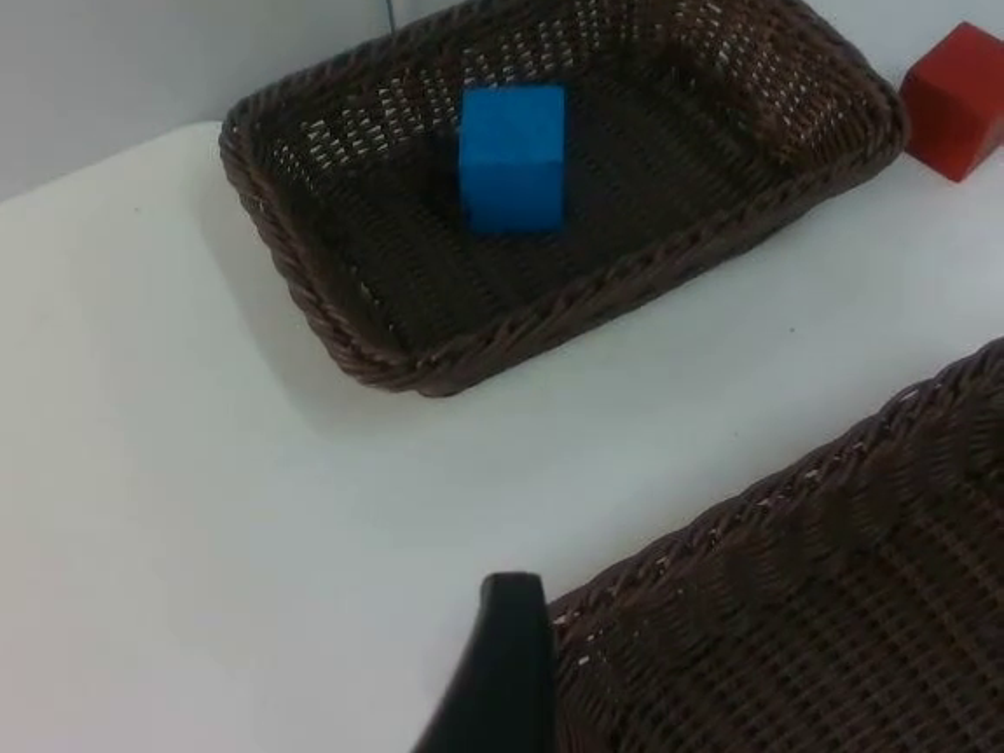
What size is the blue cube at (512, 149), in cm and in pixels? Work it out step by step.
True span ≈ 6.9 cm
Opposite edges: (512, 88), (512, 231)
Span in pixels = 231 - 88 = 143 px
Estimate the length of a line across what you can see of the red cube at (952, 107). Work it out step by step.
True span ≈ 7.3 cm
Opposite edges: (952, 32), (952, 179)
Span in pixels = 179 - 32 = 147 px
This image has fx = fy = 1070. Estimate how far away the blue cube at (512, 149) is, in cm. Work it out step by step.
Depth = focal length × true span / span in pixels = 1070 × 6.9 / 143 = 51.6 cm
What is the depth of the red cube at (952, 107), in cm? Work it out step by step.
Depth = focal length × true span / span in pixels = 1070 × 7.3 / 147 = 53.1 cm
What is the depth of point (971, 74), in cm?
53.3
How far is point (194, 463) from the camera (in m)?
0.505
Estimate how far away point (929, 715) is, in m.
0.413
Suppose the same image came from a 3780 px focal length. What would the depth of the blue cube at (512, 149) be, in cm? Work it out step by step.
Depth = focal length × true span / span in pixels = 3780 × 6.9 / 143 = 182.4 cm
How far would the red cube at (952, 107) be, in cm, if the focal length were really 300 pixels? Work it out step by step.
Depth = focal length × true span / span in pixels = 300 × 7.3 / 147 = 14.9 cm
